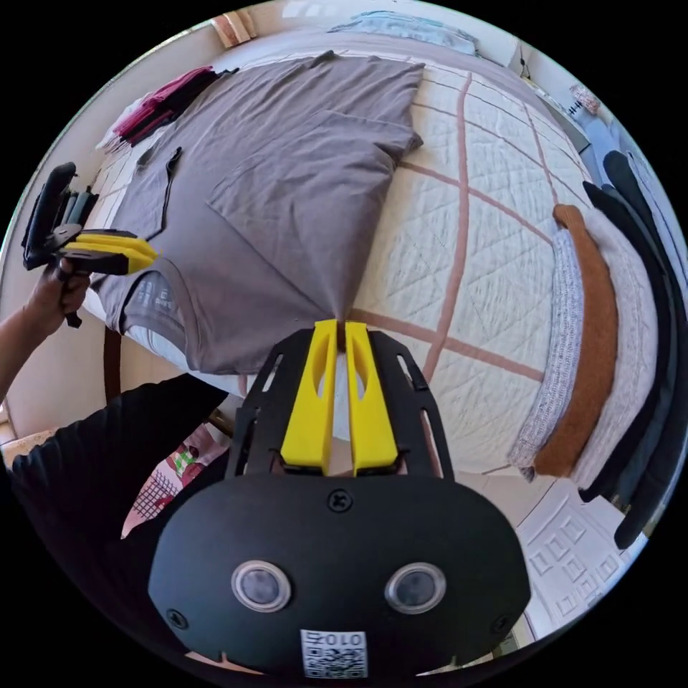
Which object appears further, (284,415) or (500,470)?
(500,470)

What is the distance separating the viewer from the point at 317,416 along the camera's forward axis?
7.1 centimetres

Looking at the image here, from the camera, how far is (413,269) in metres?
0.170

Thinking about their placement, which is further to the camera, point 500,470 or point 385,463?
point 500,470

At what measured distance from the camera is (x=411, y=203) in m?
0.166

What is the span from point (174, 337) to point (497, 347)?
36.9 cm

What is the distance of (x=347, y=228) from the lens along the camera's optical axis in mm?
160

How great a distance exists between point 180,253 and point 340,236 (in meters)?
0.198

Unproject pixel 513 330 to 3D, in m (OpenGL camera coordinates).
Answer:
(0.178, 0.021, -0.167)

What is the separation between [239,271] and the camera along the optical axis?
17.7 cm

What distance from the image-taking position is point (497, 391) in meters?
0.172

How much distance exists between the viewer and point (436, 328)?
0.565ft

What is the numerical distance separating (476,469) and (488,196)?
1.099 feet

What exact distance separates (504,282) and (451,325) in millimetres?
85

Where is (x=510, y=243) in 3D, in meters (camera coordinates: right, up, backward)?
(0.190, 0.123, -0.162)

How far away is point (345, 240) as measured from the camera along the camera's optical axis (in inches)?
6.36

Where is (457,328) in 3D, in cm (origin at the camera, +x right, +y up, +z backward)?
(10.6, 2.1, -17.1)

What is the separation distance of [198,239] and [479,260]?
311mm

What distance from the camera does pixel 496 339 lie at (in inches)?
6.64

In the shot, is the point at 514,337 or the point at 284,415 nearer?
the point at 284,415

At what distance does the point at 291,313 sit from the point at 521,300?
0.806ft
